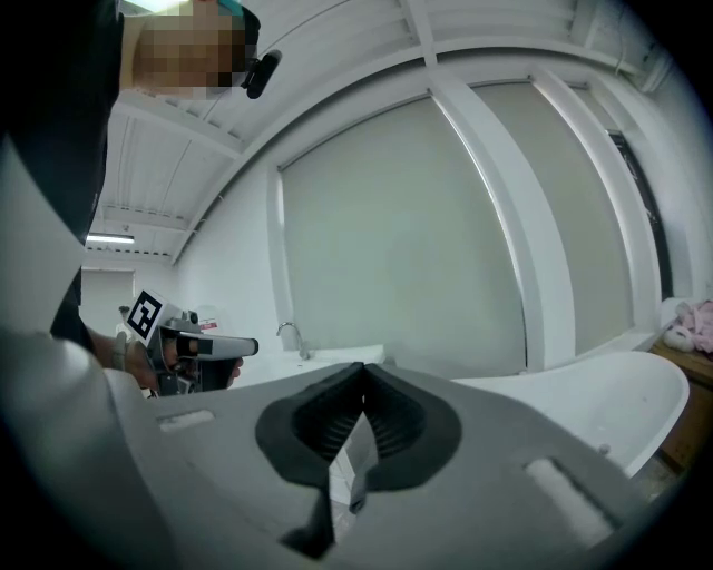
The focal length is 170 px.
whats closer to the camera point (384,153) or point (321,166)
point (384,153)
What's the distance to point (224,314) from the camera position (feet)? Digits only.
5.9
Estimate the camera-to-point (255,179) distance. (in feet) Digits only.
5.1
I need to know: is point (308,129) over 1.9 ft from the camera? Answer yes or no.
Yes
